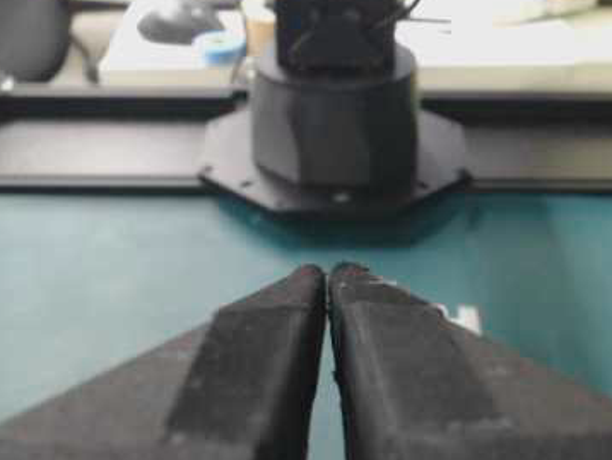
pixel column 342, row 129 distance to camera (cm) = 71.4
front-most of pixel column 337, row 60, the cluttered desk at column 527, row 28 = pixel column 337, row 60
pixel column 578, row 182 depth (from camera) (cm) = 82.2
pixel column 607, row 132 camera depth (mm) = 909
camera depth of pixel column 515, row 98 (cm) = 93.2
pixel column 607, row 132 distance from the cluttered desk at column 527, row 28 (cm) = 28.4
